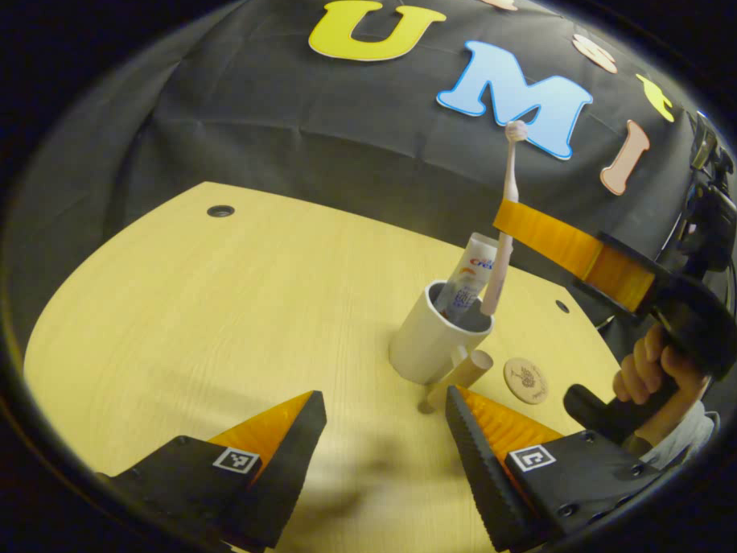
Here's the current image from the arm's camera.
Question: The point at (589,179) closer than 9 inches to the lens? True or false?
Answer: false

Question: Please tell me whether the point at (515,109) or the white cup at (430,340) is farther from the camera. Tell me briefly.
Answer: The point at (515,109) is the farther one.

Question: depth of the toothpaste tube at (471,276)
Tell me briefly.
Answer: 8.8 inches or so.

Question: Depth-wise, the beige handle at (467,370) or the round wooden coaster at (525,381): which comes first? Tell me briefly.
Answer: The beige handle, by the look of it.

Question: Say which is nearer to the lens: the point at (543,406) or the point at (534,191). Tell me briefly.
Answer: It looks like the point at (543,406) is nearer.

Question: For this image, is the wooden desktop at (209,328) less than 4 inches away from the camera? True or false?
Answer: false

Question: Nearer to camera: the point at (468,318), or the point at (279,173)? Tell me briefly.
Answer: Should be the point at (468,318).

